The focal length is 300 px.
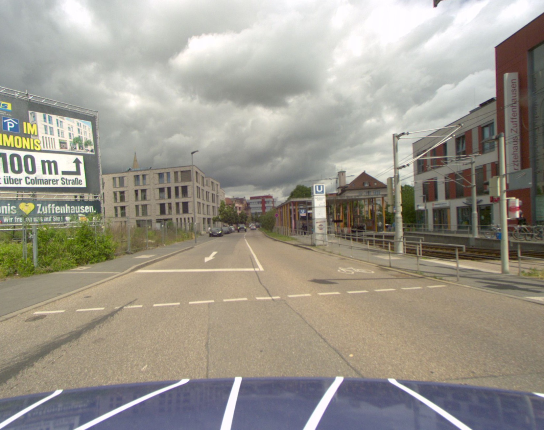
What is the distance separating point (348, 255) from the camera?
17101 millimetres

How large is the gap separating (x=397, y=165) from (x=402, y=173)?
0.43m

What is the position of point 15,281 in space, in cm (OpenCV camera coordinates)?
(-799, 206, 839)

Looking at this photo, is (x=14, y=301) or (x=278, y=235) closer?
(x=14, y=301)

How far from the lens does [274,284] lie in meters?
8.85

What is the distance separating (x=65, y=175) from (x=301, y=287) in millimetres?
12209

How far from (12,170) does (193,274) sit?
9215 mm

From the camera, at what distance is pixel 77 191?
13.6 metres

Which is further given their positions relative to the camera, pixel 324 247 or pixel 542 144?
pixel 542 144

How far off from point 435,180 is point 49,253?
4221 cm

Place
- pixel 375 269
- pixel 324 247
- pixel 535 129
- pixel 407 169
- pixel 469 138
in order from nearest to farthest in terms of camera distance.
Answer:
1. pixel 375 269
2. pixel 407 169
3. pixel 324 247
4. pixel 535 129
5. pixel 469 138

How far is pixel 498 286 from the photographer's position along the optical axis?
336 inches

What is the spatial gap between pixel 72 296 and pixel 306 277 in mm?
6875

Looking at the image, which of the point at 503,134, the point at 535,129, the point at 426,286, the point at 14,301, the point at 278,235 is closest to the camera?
the point at 14,301

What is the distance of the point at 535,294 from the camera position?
760 cm

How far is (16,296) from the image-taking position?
21.9ft

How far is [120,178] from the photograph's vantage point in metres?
64.6

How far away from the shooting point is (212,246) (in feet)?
75.2

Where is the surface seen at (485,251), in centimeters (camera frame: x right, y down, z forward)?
(1318, 235, 2029)

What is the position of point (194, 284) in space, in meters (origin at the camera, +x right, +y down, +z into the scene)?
(-2.29, 2.01, 8.37)

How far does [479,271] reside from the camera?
37.5ft

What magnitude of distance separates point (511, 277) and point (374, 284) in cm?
463

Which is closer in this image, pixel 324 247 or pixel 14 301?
pixel 14 301
